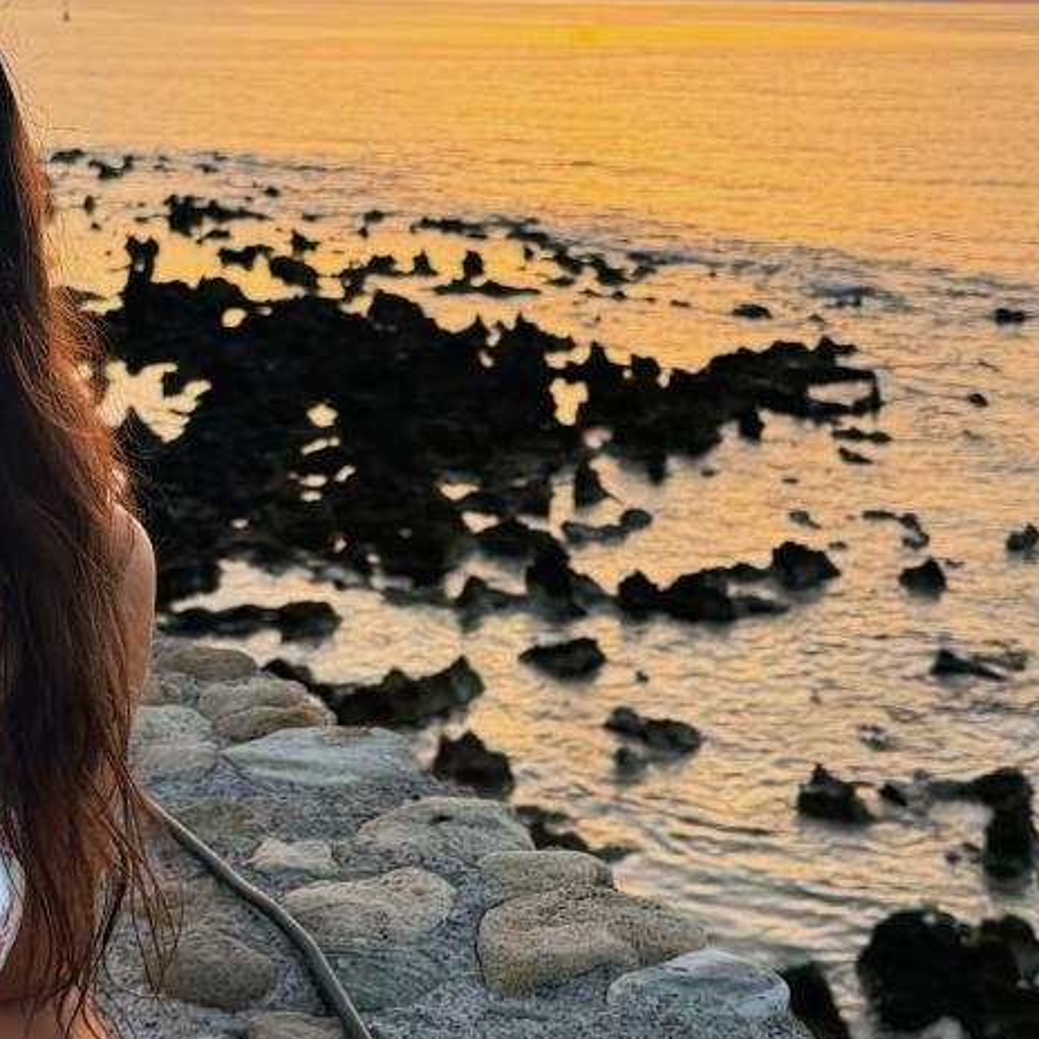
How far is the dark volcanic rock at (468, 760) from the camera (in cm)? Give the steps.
Endpoints: (435, 747), (516, 779)
Physical size ~ 35.1 cm
Size in pixels = sqrt((516 - 435)**2 + (779 - 747)**2) = 87 px
Focal length ~ 1900 px
Distance = focal length * physical size / size in pixels = 1900 * 35.1 / 87 = 766.6 cm
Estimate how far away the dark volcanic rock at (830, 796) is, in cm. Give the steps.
Endpoints: (800, 785), (873, 822)
Physical size ~ 33.4 cm
Size in pixels = sqrt((873 - 800)**2 + (822 - 785)**2) = 82 px
Distance = focal length * physical size / size in pixels = 1900 * 33.4 / 82 = 773.9 cm
